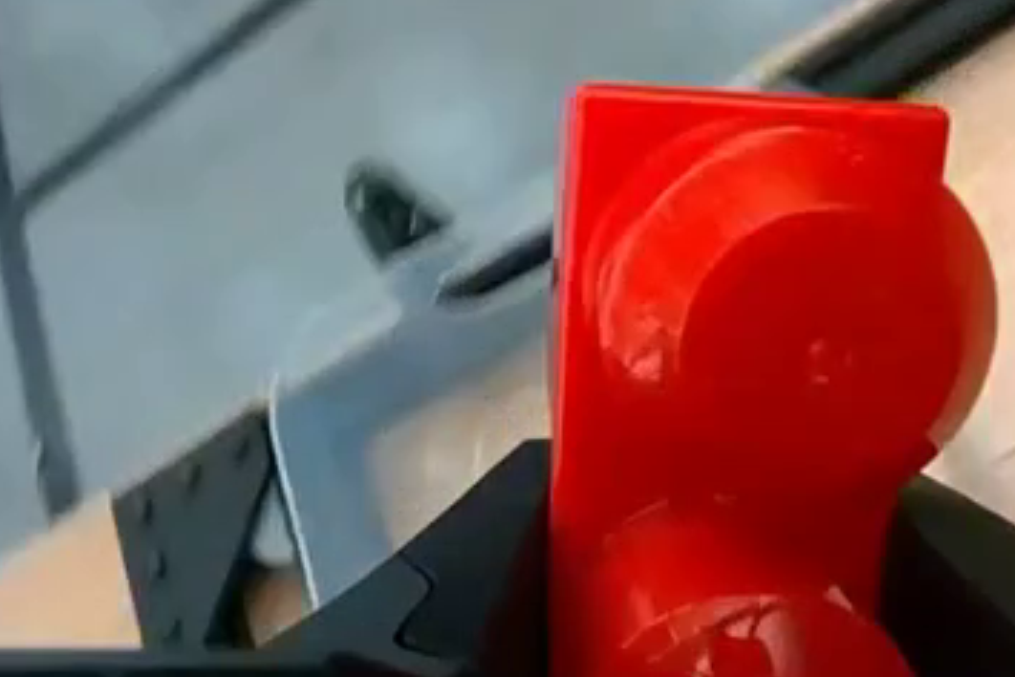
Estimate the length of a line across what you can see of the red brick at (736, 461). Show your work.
Actual size ≈ 3.0 cm
Edge pixels: (555, 455), (922, 469)
Size in pixels = √((922 − 555)² + (469 − 455)²) = 367 px
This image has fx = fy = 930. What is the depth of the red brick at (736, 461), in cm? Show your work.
Depth = focal length × actual size ÷ size in pixels = 930 × 3.0 ÷ 367 = 7.6 cm
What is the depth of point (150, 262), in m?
1.634
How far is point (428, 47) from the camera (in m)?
1.564
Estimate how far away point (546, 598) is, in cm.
8.4
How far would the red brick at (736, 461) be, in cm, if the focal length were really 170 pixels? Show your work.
Depth = focal length × actual size ÷ size in pixels = 170 × 3.0 ÷ 367 = 1.4 cm
